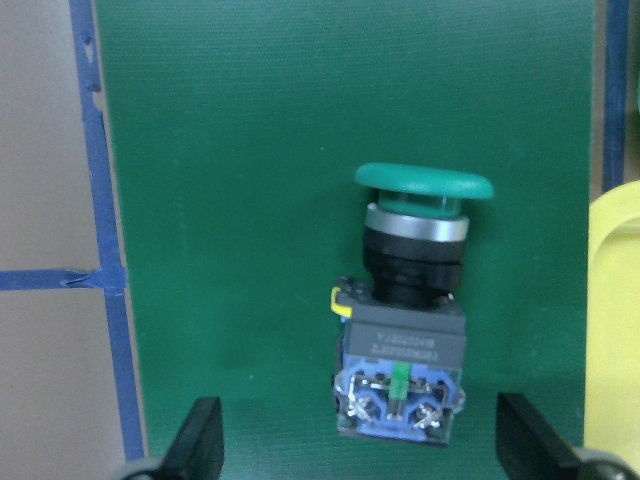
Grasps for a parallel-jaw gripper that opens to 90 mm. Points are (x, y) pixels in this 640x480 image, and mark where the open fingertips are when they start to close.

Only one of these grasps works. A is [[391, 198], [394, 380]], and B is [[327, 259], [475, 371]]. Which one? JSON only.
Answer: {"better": "B", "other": "too_narrow"}

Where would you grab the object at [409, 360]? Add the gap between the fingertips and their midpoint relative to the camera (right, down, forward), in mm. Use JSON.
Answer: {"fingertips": [[300, 276], [485, 307]], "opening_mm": 58, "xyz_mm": [21, 17, 142]}

